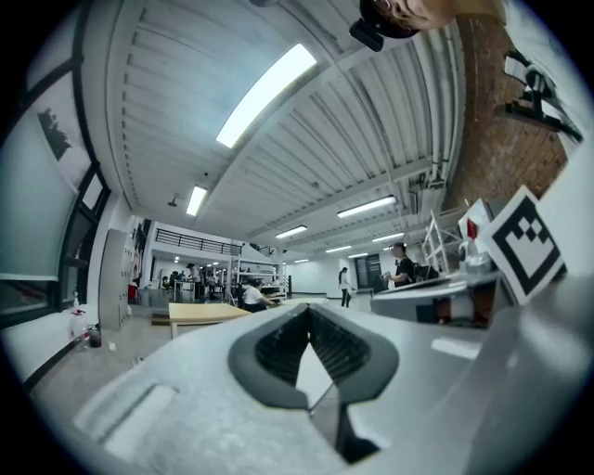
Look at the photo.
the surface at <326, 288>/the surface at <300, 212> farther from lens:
The surface at <326, 288>
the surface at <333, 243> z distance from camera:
4.60 m
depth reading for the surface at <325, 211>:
3.23 m
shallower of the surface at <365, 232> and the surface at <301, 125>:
The surface at <301, 125>
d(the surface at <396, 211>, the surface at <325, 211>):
1.93 m
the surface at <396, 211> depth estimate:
3.23 m
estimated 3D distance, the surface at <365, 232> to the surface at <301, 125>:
3.57 m
